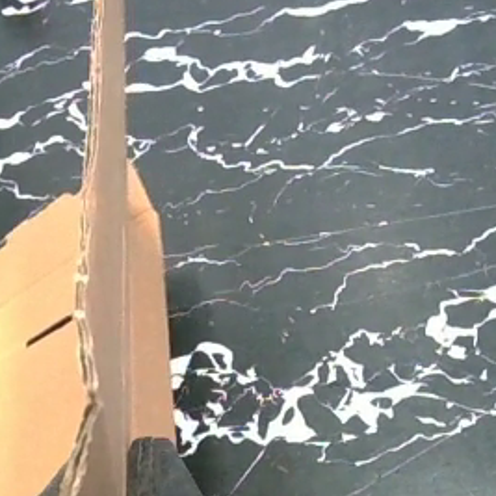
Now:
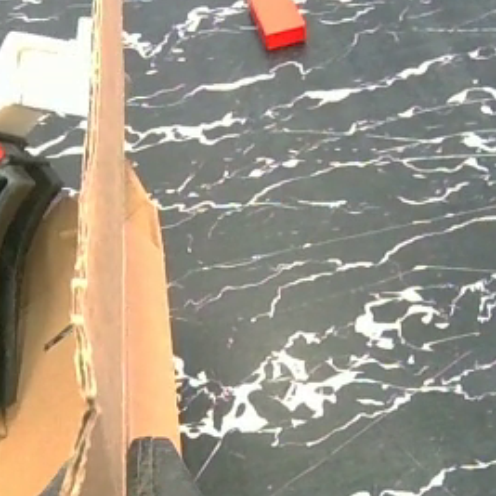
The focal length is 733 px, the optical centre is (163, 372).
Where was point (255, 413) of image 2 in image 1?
[303, 421]
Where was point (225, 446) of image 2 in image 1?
[268, 456]
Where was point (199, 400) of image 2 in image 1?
[246, 400]
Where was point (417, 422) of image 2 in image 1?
[480, 451]
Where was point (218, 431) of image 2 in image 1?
[262, 439]
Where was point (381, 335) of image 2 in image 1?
[454, 342]
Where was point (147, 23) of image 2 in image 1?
out of view
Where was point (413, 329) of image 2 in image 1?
[491, 338]
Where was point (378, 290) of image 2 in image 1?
[457, 286]
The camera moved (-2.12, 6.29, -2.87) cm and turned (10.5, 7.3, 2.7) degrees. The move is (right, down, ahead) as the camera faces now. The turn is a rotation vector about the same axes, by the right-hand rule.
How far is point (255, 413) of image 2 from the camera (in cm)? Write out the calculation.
Same point in image 1: (303, 421)
Lens distortion: small
Corrected for the turn = (303, 421) rotated by (-10.5, -7.3, -2.7) degrees = (216, 553)
Parallax in y = 553 − 413 = 140 px
Pixels from centre = 553 − 372 = 181 px
Depth = (focal length × move down − pixels from centre × move ahead) ÷ parallax = (733 × 6.29 − 181 × (-2.87)) ÷ 140 = (4610.57 − (-519.47)) ÷ 140 = 5130.04 ÷ 140 = 36.6 cm
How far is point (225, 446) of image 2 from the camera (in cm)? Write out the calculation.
Same point in image 1: (268, 456)
Lens distortion: small
Corrected for the turn = (268, 456) rotated by (-10.5, -7.3, -2.7) degrees = (183, 592)
Parallax in y = 592 − 446 = 146 px
Pixels from centre = 592 − 372 = 220 px
Depth = (focal length × move down − pixels from centre × move ahead) ÷ parallax = (733 × 6.29 − 220 × (-2.87)) ÷ 146 = (4610.57 − (-631.4)) ÷ 146 = 5241.97 ÷ 146 = 35.9 cm
